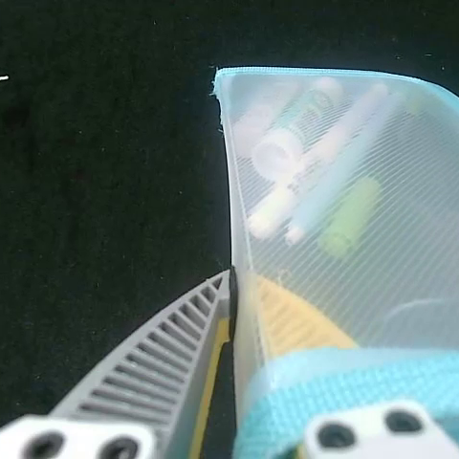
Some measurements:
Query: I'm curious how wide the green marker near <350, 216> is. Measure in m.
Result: 0.018
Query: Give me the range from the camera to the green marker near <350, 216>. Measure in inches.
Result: 9.0
